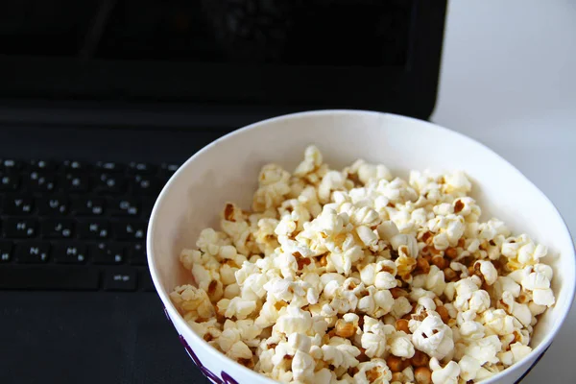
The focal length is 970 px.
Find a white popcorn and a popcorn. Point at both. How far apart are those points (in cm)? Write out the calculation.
White popcorn: pixel (193, 301), depth ≈ 55.4 cm
Popcorn: pixel (433, 337), depth ≈ 52.6 cm
Difference across the image ≈ 13.4 cm
Depth difference = 55.4 − 52.6 = 2.8 cm
Straight-line distance = √(difference across the image² + depth difference²) = √(13.4² + 2.8²) = 13.7 cm
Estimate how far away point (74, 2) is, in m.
0.71
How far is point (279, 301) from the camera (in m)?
0.54
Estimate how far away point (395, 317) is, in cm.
55.7
